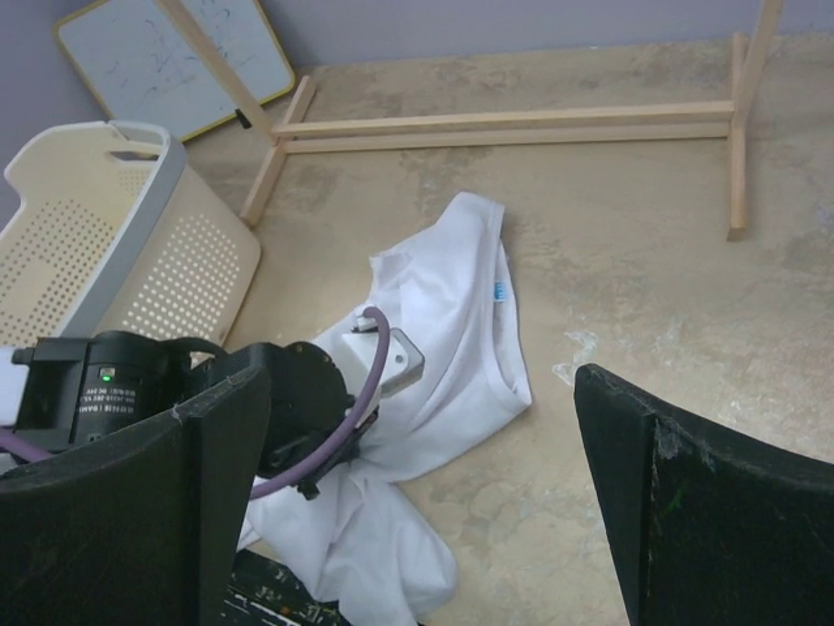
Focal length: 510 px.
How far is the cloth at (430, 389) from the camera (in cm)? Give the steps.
Physical size ≈ 38.3 cm
Opposite edges: (325, 600), (502, 245)
Size in pixels = √((502 - 325)² + (600 - 245)²) = 397 px
Depth = focal length · physical size / size in pixels = 510 · 38.3 / 397 = 49.2 cm
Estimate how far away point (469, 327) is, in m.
0.51
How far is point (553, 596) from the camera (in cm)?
41.3
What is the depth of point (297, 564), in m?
0.44
